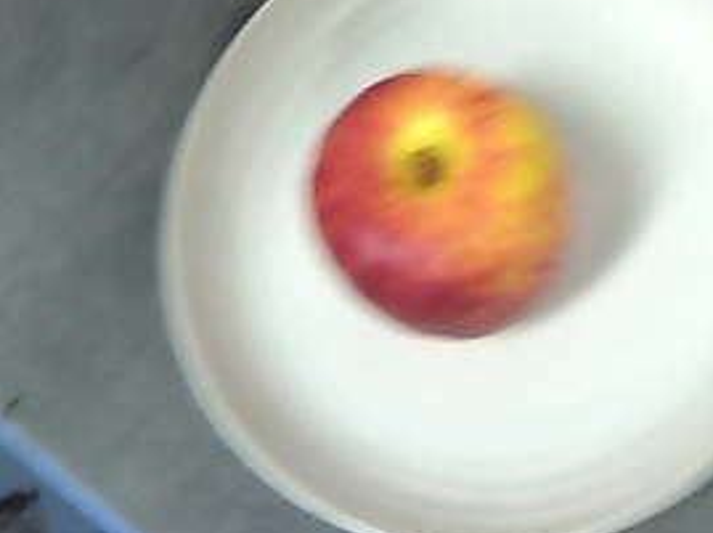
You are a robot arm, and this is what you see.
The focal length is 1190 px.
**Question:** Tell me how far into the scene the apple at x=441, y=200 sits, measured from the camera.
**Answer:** Estimated at 11.9 in.

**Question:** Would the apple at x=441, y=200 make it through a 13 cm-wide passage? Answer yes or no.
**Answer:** yes

